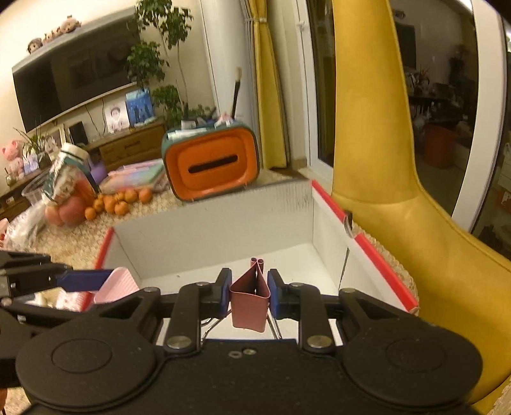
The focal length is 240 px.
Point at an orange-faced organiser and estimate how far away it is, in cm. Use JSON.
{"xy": [210, 162], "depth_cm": 45.8}
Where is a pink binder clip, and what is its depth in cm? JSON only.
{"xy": [247, 300], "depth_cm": 11.4}
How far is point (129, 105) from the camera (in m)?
1.613
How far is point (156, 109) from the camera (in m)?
1.668
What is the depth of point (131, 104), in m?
1.612
